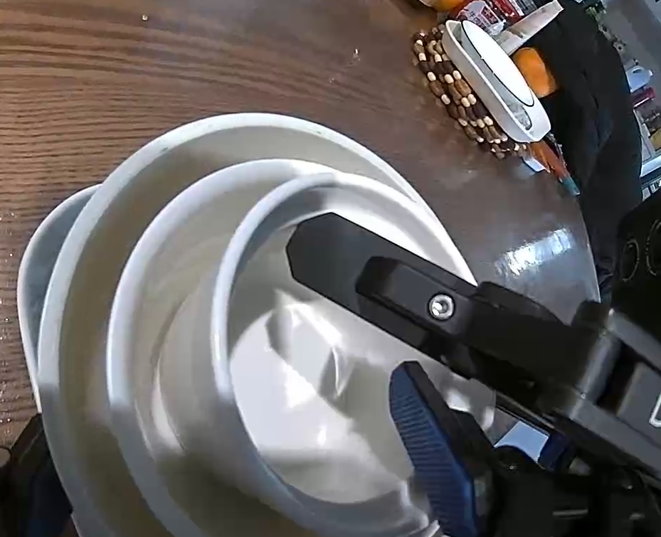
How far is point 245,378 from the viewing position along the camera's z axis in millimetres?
126

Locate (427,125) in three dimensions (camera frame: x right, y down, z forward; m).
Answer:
(0.083, -0.115, 0.339)

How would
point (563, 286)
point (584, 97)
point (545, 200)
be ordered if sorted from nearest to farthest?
1. point (563, 286)
2. point (545, 200)
3. point (584, 97)

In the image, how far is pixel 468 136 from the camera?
388mm

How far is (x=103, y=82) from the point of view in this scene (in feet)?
0.532

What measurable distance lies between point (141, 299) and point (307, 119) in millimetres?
186

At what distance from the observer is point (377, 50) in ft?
1.106

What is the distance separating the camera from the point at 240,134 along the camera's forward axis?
10.7cm

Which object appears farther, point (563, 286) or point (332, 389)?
point (563, 286)

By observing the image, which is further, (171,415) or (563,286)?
(563,286)

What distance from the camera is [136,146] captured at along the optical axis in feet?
0.537

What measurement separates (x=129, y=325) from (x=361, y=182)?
6.5cm

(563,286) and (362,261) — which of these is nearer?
(362,261)

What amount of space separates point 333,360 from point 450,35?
34.2cm

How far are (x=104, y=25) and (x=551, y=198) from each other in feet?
1.716

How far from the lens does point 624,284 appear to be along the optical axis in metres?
0.151

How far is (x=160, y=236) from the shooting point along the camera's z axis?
0.277 feet

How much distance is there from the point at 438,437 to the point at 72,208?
118 mm

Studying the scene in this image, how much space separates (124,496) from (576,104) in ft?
2.302

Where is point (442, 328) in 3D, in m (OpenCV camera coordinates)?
(0.022, 0.012, 0.082)

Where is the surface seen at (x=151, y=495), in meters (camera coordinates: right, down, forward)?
(-0.031, 0.042, 0.067)

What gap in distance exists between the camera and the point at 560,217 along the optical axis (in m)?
0.508

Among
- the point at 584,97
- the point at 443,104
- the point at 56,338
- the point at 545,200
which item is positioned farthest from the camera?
the point at 584,97
